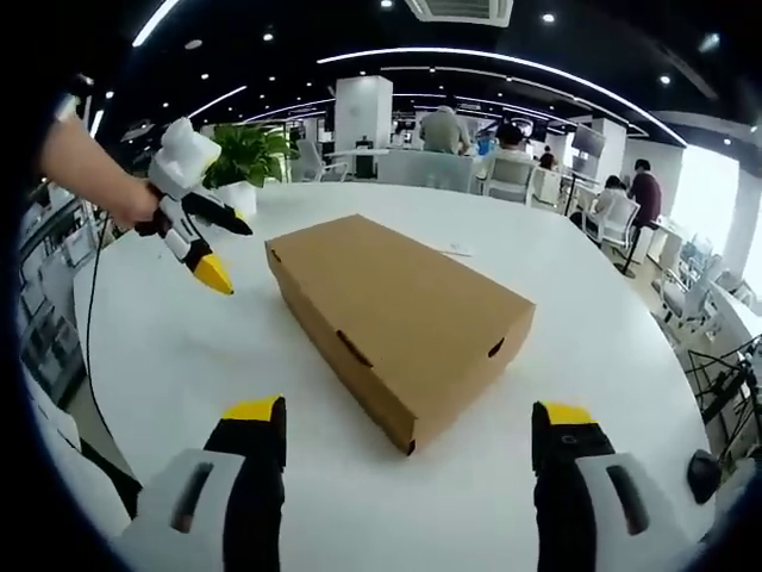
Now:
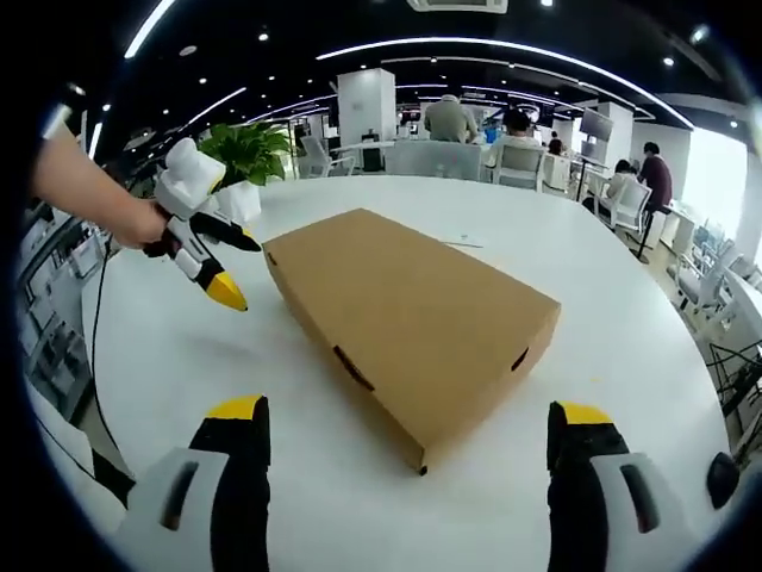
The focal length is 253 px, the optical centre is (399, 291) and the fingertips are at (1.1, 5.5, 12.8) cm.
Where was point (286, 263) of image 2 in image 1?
[289, 261]
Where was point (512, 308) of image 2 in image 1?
[492, 304]
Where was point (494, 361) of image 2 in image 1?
[475, 347]
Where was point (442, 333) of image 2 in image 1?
[431, 322]
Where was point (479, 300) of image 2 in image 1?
[464, 297]
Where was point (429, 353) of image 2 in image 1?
[419, 338]
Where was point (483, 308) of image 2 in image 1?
[467, 303]
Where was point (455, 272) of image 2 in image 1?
[444, 272]
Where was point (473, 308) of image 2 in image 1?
[458, 303]
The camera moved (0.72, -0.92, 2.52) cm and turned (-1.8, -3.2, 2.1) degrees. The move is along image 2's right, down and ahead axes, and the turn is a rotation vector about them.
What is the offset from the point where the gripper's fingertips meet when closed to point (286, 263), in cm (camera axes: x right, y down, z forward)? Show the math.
Same point in image 1: (289, 261)
Lens distortion: small
Without the rotation = (289, 261) rotated by (1.8, 3.2, -2.1) degrees = (304, 257)
Disparity in x = 304 − 286 = 18 px
Pixels from centre = 304 − 399 = -95 px
Depth = (focal length × move right − pixels from centre × move ahead) ÷ disparity = (253 × 0.72 − (-95) × 2.52) ÷ 18 = (182.16 − (-239.4)) ÷ 18 = 421.56 ÷ 18 = 23.4 cm
Right of the camera ≈ -11.4 cm
Down from the camera ≈ -2.8 cm
Offset = (right, down, depth) − fingertips = (-11.4, -2.8, 23.4) − (1.1, 5.5, 12.8) = (-12.5, -8.3, 10.6) cm
If I closed now, would that point be between the fingertips? no
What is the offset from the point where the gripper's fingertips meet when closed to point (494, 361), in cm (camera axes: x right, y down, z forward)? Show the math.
Same point in image 1: (475, 347)
Lens distortion: too large to triangulate
Estimated depth ≈ 13.4 cm
Right of the camera ≈ 5.5 cm
Down from the camera ≈ 4.0 cm
Offset = (right, down, depth) − fingertips = (5.5, 4.0, 13.4) − (1.1, 5.5, 12.8) = (4.4, -1.5, 0.6) cm
If I closed now, would that point be between the fingertips? maybe
